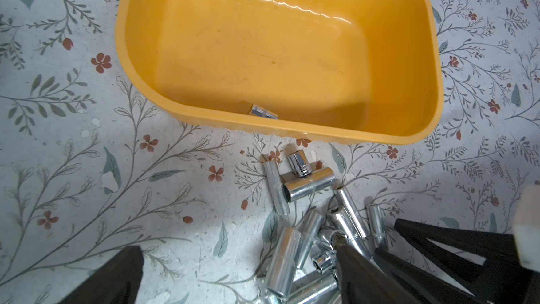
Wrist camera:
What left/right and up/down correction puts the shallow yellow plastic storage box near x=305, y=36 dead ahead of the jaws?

right by 6.5 centimetres, then up by 8.0 centimetres

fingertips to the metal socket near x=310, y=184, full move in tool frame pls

right by 5.8 centimetres, then down by 2.9 centimetres, then forward by 8.5 centimetres

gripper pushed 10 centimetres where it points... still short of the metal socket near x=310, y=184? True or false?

false

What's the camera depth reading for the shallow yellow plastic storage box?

~22.0 centimetres

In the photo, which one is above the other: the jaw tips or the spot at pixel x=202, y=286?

the jaw tips

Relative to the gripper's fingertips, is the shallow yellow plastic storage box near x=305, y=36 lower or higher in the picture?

higher

